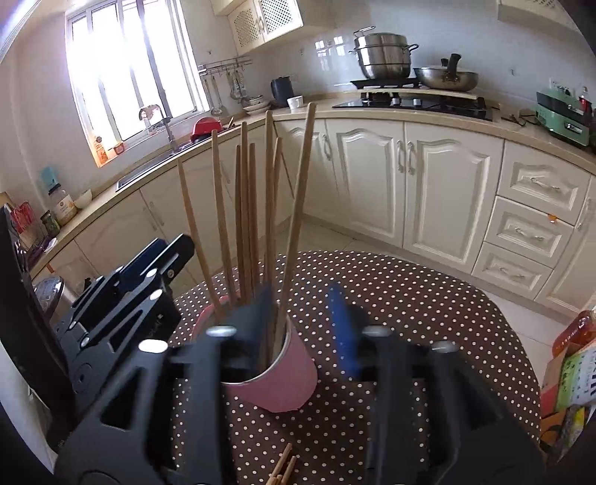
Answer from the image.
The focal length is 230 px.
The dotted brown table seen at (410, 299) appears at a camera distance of 25cm.
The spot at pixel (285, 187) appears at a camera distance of 151cm.
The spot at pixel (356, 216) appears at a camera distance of 128cm.
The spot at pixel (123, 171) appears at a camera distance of 118cm.
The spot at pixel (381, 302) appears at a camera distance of 26cm.
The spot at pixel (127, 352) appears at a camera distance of 6cm.
